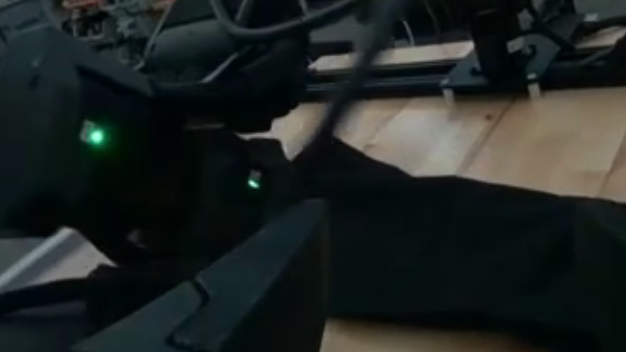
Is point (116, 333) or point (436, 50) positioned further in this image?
point (436, 50)

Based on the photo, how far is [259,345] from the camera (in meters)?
0.07

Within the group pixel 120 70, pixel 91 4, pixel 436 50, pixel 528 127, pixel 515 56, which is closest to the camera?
pixel 120 70

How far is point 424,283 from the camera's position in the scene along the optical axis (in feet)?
1.46

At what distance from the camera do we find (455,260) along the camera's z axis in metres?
0.45

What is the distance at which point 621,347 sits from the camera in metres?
0.09

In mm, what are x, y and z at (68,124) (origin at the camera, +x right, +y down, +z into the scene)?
(-86, -19, 235)

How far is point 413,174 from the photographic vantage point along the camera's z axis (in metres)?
0.61

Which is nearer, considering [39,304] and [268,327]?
[268,327]

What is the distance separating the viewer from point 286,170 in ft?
1.08

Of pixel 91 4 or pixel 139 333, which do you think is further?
pixel 91 4

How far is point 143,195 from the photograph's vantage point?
268mm

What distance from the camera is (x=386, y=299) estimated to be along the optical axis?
446 mm

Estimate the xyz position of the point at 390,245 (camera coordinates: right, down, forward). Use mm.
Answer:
(63, 55, 504)

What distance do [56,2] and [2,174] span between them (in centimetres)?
362.7

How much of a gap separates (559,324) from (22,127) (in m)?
0.28

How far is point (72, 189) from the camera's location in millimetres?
239

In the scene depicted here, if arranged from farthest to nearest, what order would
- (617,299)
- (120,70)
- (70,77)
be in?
(120,70), (70,77), (617,299)

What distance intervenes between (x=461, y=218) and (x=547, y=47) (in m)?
0.31

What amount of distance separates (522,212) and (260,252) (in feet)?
1.34

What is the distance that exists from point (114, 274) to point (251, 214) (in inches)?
2.50

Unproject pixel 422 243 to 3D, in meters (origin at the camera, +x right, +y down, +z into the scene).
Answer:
(0.087, 0.053, 0.488)

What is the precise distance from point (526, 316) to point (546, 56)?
0.41 m
